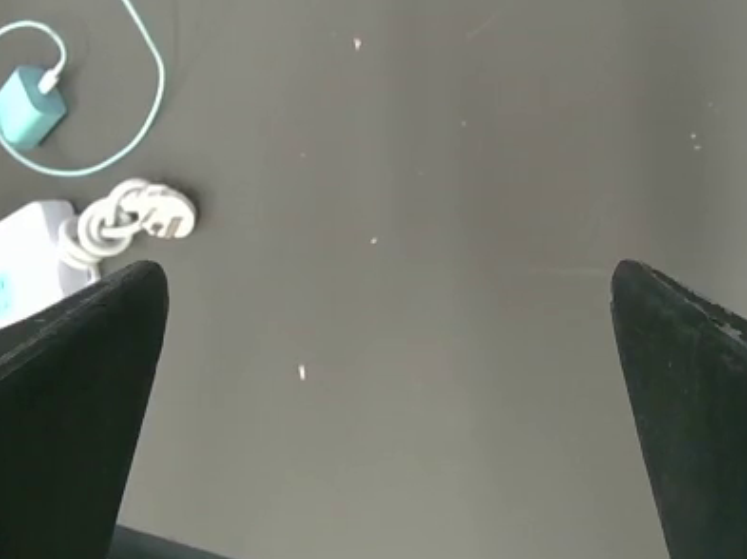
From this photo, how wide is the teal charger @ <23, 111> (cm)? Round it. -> ~4 cm
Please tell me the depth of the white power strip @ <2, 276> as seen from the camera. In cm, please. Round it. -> ~51 cm
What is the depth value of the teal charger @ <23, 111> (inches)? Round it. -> ~20 in
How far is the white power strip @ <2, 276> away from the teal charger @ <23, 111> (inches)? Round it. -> ~5 in
